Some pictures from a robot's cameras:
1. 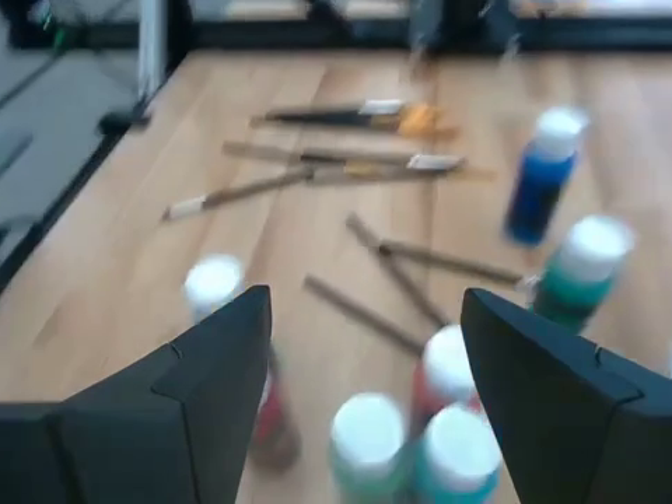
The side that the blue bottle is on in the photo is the right.
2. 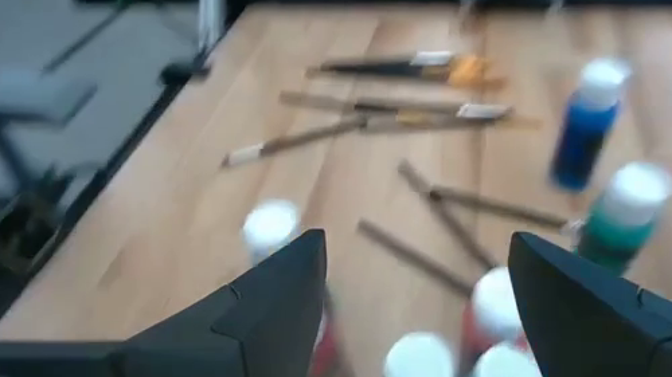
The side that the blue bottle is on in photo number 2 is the right.
